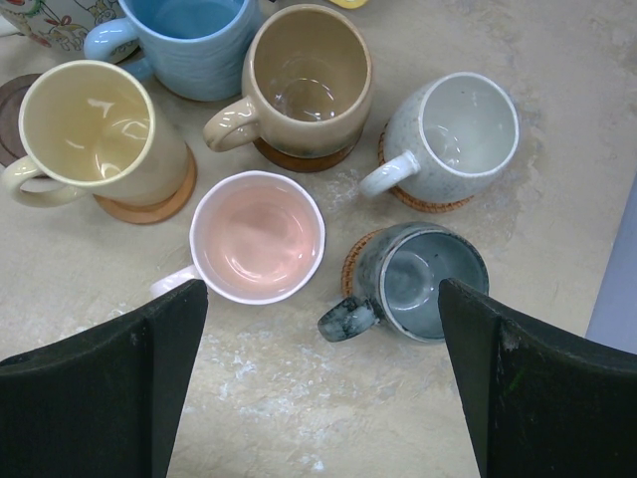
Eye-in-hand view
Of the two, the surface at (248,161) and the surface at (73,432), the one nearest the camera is the surface at (73,432).
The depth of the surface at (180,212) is 34.5 centimeters.
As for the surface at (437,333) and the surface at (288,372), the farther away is the surface at (288,372).
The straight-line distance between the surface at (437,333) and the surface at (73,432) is 25.8 centimeters.
